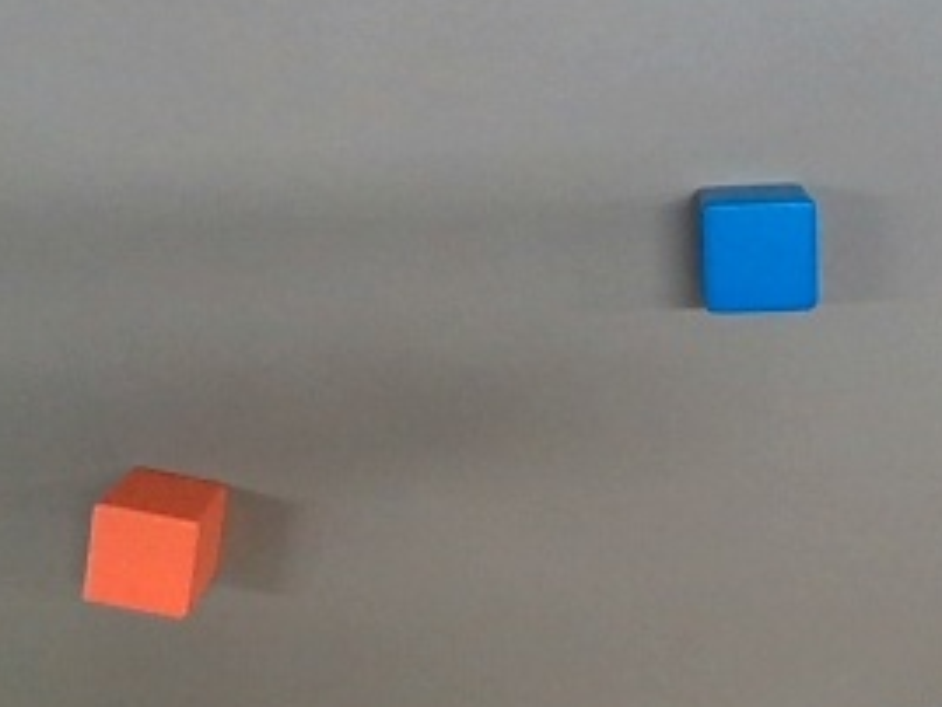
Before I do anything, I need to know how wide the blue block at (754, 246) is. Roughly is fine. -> 6 cm
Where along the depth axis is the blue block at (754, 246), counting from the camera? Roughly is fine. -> 59 cm
